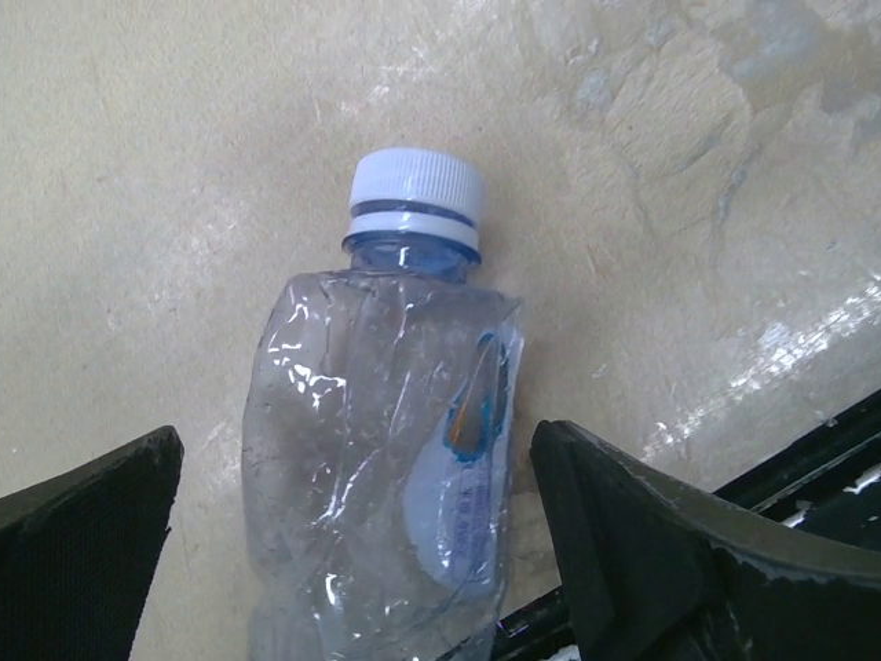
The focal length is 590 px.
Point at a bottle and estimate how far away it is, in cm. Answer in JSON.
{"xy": [375, 462], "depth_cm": 15.0}
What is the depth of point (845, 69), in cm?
14.4
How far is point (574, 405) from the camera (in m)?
0.159
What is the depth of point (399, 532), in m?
0.143
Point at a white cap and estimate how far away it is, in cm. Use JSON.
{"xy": [420, 189], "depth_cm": 13.9}
